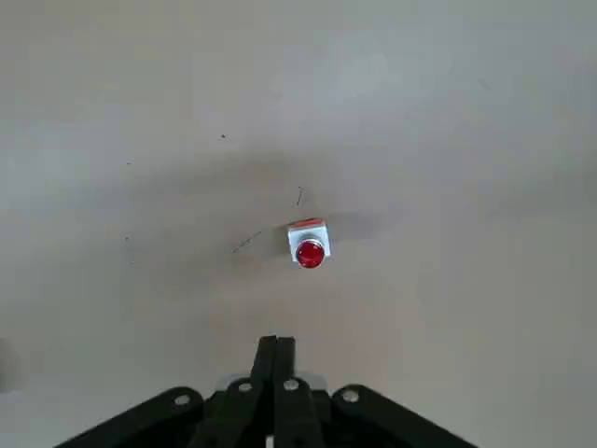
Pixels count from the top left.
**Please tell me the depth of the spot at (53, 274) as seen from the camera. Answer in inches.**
16 in

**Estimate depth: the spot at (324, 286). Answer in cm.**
40 cm

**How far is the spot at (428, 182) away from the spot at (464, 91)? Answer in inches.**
4 in

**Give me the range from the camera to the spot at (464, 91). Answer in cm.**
34 cm

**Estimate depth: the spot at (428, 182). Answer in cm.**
37 cm

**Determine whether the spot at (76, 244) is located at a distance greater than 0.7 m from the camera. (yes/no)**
No

